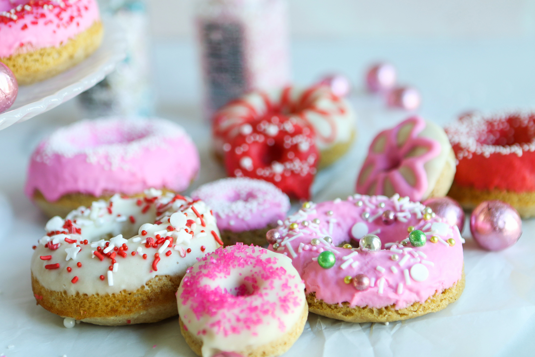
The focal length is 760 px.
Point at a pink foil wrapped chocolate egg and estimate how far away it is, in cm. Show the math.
Pixel: (495, 225)
Edges: (471, 215), (520, 235)
Size in pixels = √((520 − 471)² + (235 − 215)²) = 53 px
Physical size ≈ 2.4 cm
Distance = focal length × physical size / size in pixels = 760 × 2.4 / 53 = 34.4 cm
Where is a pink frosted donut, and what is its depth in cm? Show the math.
Pixel: (377, 259)
Edges: (269, 247), (462, 271)
Size in pixels = √((462 − 269)² + (271 − 247)²) = 194 px
Physical size ≈ 7.6 cm
Distance = focal length × physical size / size in pixels = 760 × 7.6 / 194 = 29.8 cm
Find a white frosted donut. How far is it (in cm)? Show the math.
Pixel: (117, 261)
Edges: (34, 290), (214, 222)
Size in pixels = √((214 − 34)² + (290 − 222)²) = 192 px
Physical size ≈ 7.6 cm
Distance = focal length × physical size / size in pixels = 760 × 7.6 / 192 = 30.1 cm
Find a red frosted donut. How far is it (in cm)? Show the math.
Pixel: (274, 153)
Edges: (225, 143), (316, 164)
Size in pixels = √((316 − 225)² + (164 − 143)²) = 93 px
Physical size ≈ 5.0 cm
Distance = focal length × physical size / size in pixels = 760 × 5.0 / 93 = 40.9 cm
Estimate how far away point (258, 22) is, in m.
0.48
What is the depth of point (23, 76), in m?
0.31
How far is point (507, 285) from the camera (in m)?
0.32
